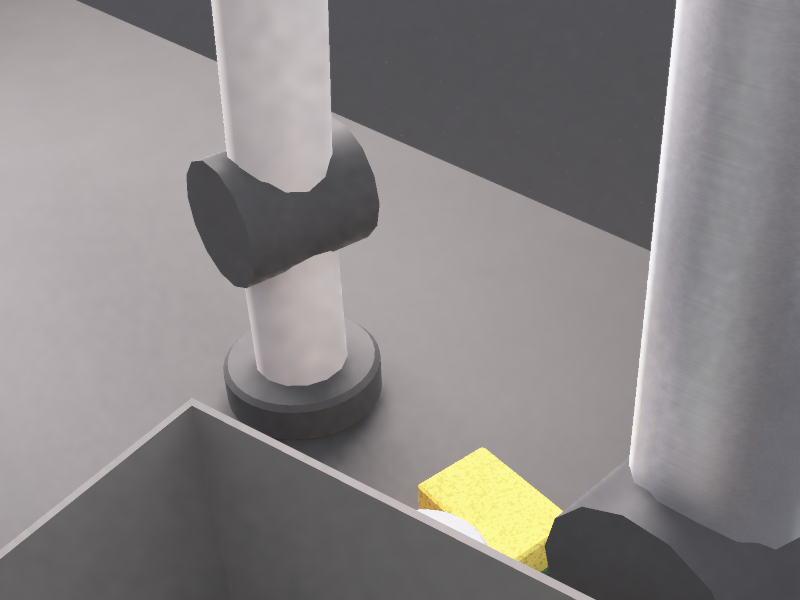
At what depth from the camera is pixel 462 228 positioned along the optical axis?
106.4 cm

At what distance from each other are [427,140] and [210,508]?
7.398 feet

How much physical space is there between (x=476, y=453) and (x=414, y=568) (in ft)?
0.902

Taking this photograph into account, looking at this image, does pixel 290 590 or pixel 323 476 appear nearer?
pixel 323 476

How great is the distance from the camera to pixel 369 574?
0.521 m

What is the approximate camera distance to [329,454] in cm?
82.1

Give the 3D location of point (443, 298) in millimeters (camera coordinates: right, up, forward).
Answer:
(38, 1, 973)

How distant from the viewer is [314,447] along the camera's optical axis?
82.8 cm

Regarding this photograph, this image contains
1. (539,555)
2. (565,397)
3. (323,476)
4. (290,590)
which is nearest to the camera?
(323,476)

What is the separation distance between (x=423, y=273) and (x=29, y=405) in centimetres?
35.7

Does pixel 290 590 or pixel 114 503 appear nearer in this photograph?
pixel 114 503

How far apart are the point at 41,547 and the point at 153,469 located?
0.066 m

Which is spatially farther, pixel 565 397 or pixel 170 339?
pixel 170 339

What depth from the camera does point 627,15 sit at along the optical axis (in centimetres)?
336.2

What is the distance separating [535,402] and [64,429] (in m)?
0.366

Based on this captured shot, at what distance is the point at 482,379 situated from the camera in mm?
883

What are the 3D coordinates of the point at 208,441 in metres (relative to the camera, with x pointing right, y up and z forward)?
(-0.095, -0.070, 0.547)

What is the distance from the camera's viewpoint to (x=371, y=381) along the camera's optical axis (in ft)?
2.758

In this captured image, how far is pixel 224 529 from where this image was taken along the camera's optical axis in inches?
23.07

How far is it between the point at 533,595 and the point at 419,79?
2.707 meters

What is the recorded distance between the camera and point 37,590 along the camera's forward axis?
49.0 cm

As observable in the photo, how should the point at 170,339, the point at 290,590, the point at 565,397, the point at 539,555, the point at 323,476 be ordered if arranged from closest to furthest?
the point at 323,476 → the point at 290,590 → the point at 539,555 → the point at 565,397 → the point at 170,339

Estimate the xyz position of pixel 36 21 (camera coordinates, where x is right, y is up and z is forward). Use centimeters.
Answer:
(-50.6, 38.8, 153.8)
